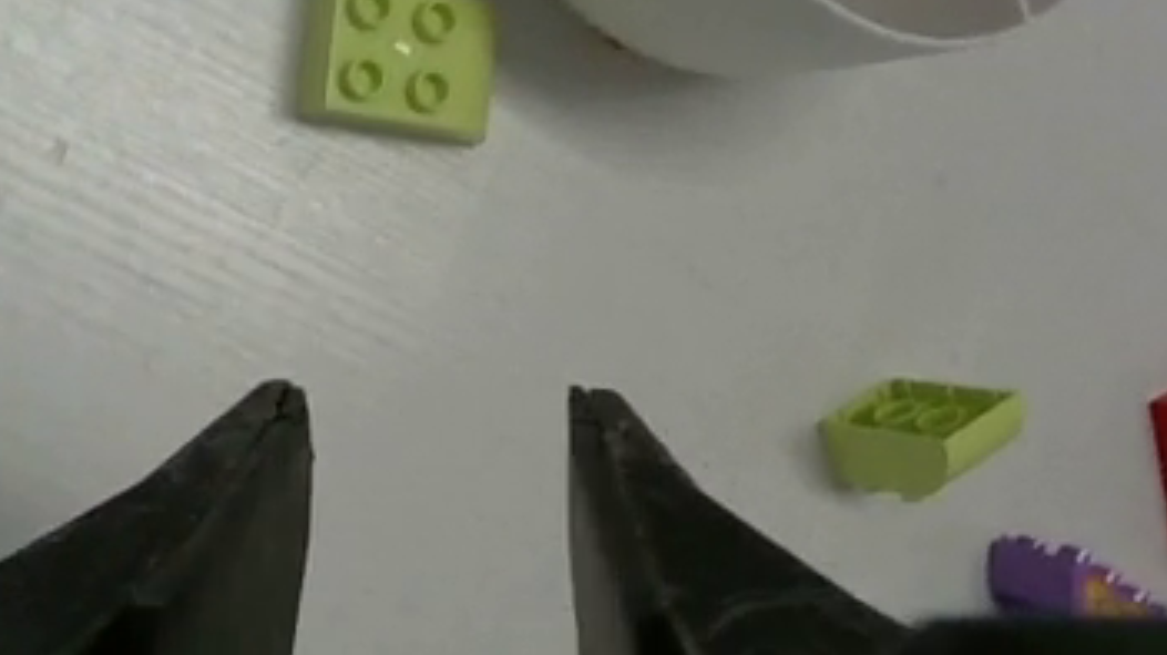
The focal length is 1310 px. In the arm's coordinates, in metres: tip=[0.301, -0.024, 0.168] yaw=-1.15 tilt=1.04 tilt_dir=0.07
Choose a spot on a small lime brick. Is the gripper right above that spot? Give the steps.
Small lime brick: pixel (393, 54)
Going straight down, the gripper lands at: (106, 381)
Gap right in the picture: about 0.057 m
Gap up in the picture: about 0.073 m
Picture right, in the arm's axes = (cos(yaw), sin(yaw)) = (cos(-1.15), sin(-1.15)) = (0.408, -0.913)
Picture up, in the arm's axes = (-sin(yaw), cos(yaw)) = (0.913, 0.408)
Move = gap right * picture right + gap up * picture up = 0.057 * (0.408, -0.913) + 0.073 * (0.913, 0.408) = (0.090, -0.022) m
Goal = tip + move = (0.301, -0.024) + (0.090, -0.022) = (0.391, -0.046) m
Distance to move = sqrt(0.090^2 + (-0.022)^2) = 0.093 m
Lined up (within 0.02 m)? 0.093 >= 0.02, so no
